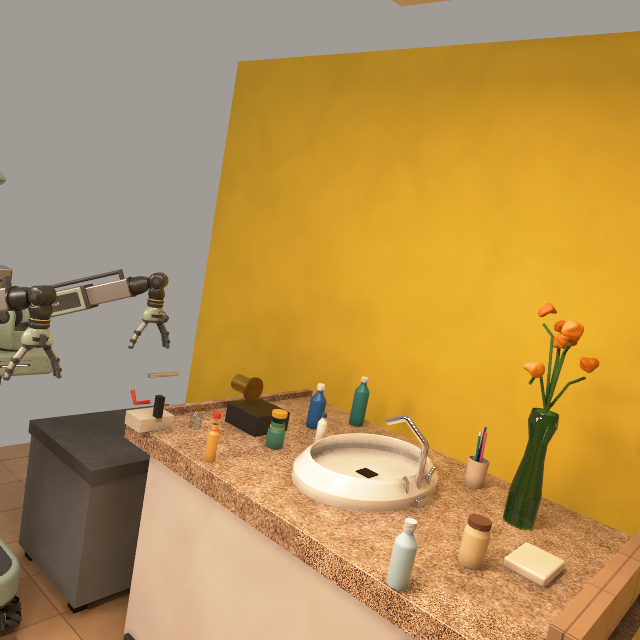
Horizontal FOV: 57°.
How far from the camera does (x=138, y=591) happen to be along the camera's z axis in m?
2.264

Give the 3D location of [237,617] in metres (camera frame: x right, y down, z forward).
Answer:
(-0.265, 0.957, 1.887)

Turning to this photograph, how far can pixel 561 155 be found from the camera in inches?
90.89

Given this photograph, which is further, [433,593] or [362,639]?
[362,639]

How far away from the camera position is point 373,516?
1.777 meters

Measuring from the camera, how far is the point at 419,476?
6.268 feet

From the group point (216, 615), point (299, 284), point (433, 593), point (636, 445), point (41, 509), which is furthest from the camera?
point (299, 284)

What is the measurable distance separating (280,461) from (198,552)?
41.6 centimetres

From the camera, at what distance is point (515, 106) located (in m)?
2.433

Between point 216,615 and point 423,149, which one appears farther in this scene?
point 423,149

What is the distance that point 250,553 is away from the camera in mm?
1850

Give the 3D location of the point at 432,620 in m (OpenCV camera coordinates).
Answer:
(0.258, 0.688, 1.344)

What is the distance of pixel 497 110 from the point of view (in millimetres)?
2484

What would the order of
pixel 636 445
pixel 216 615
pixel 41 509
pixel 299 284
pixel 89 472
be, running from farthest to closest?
pixel 299 284
pixel 41 509
pixel 89 472
pixel 636 445
pixel 216 615

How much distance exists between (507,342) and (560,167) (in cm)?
72.7

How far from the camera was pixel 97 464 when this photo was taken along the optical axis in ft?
7.713

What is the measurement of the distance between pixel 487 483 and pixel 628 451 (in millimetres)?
518

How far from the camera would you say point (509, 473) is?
2.435 metres

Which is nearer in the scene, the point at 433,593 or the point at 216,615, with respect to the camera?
the point at 433,593

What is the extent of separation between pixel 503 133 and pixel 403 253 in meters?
0.680

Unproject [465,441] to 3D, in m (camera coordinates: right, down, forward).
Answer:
(0.636, 0.531, 2.566)

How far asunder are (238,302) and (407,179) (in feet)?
4.336

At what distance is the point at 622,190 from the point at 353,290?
1.291 m
